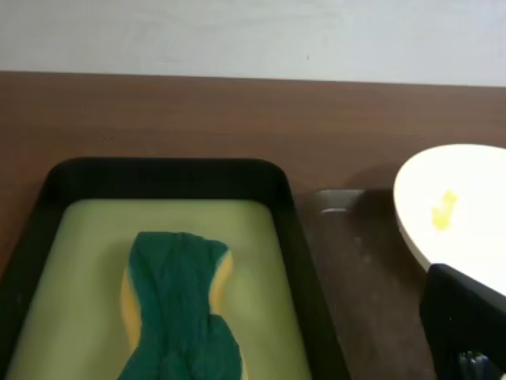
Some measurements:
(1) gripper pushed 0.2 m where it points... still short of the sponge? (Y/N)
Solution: N
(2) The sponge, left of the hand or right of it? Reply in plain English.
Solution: The lateral correction needed for the sponge is to the left.
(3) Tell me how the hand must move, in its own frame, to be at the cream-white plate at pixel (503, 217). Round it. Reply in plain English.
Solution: In gripper coordinates, the offset from the fingertips to the cream-white plate at pixel (503, 217) is 0.25 m to the right, 0.16 m down and 0.24 m forward.
